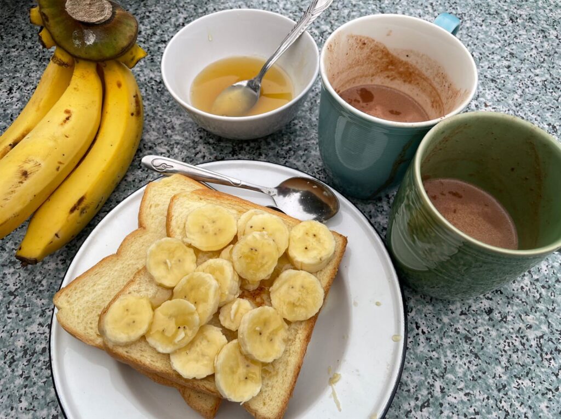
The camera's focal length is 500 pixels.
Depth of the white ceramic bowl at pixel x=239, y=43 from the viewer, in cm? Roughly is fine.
38
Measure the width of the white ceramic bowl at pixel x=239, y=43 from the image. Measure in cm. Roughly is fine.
11
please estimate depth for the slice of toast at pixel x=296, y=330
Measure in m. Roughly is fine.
0.28
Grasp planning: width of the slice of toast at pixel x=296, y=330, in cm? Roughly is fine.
13
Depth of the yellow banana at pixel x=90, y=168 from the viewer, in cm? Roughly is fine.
32
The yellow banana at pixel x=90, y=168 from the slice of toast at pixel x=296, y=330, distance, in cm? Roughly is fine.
16
